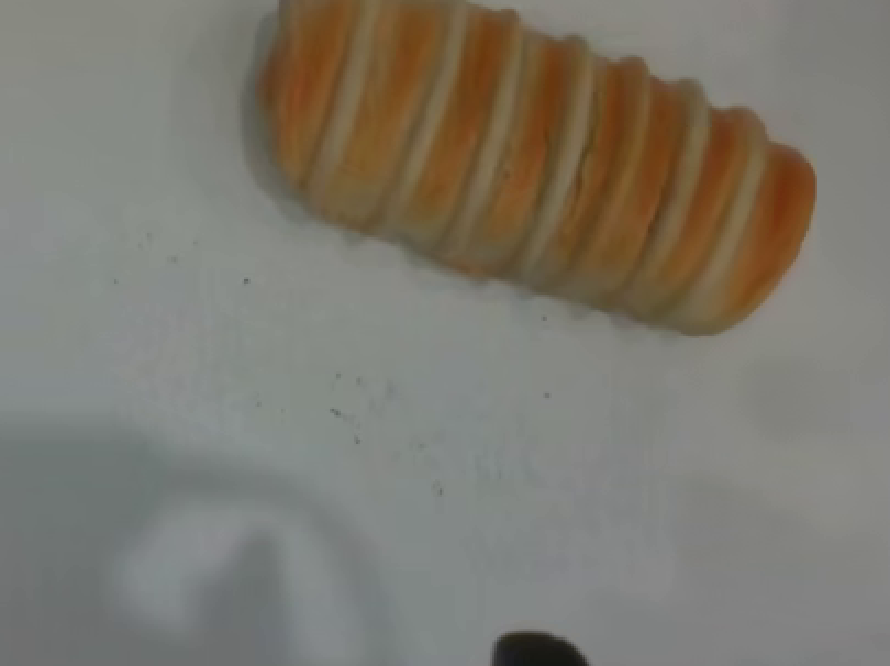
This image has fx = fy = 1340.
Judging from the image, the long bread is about 134 mm long.
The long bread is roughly 59 mm across.
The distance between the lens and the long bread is 300 mm.
